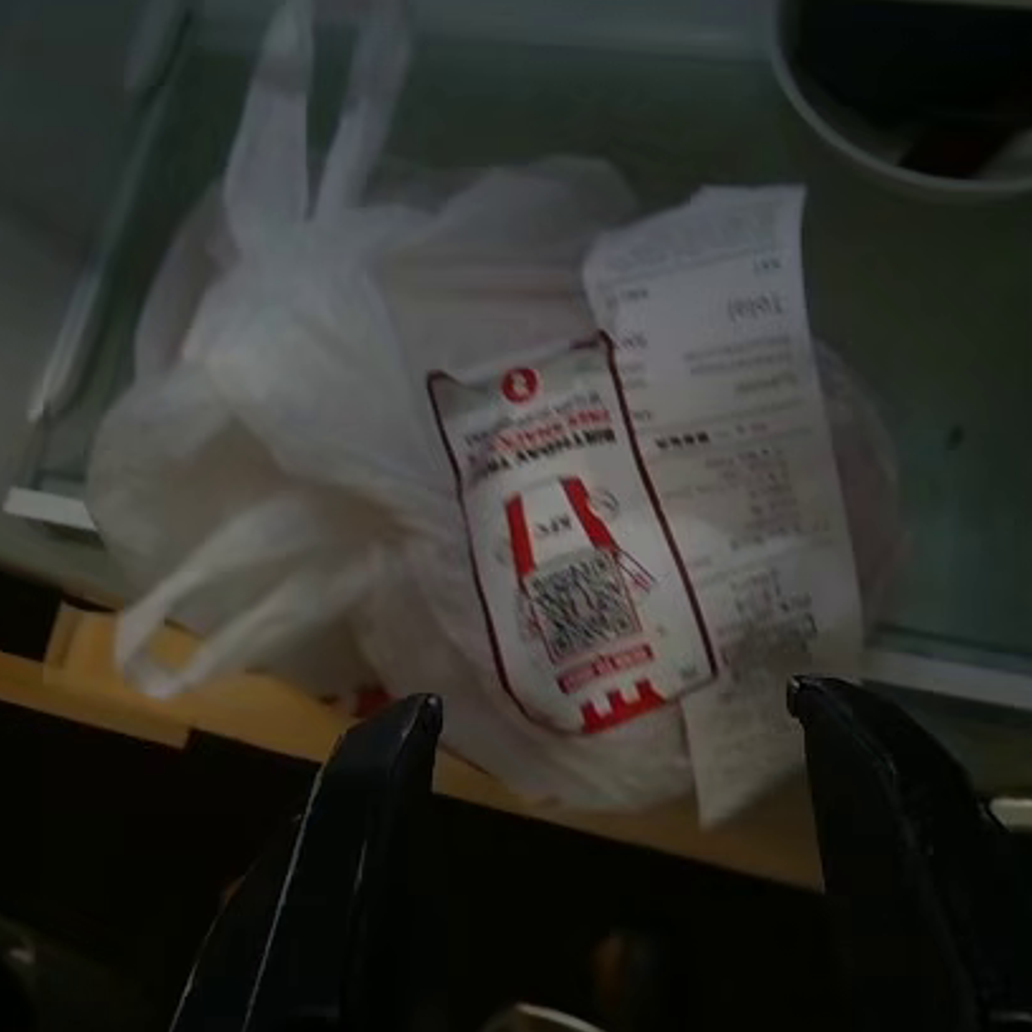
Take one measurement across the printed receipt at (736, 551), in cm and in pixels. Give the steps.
True span ≈ 16.7 cm
Endpoints: (689, 203), (769, 785)
Span in the image = √((769 − 689)² + (785 − 203)²) = 587 px
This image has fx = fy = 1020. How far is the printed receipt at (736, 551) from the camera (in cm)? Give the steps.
Depth = focal length × true span / span in the image = 1020 × 16.7 / 587 = 29.0 cm
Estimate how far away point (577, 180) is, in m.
0.30
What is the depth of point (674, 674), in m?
0.27
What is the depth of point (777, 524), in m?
0.27
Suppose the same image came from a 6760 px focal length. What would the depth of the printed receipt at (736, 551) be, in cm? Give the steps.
Depth = focal length × true span / span in the image = 6760 × 16.7 / 587 = 192.3 cm
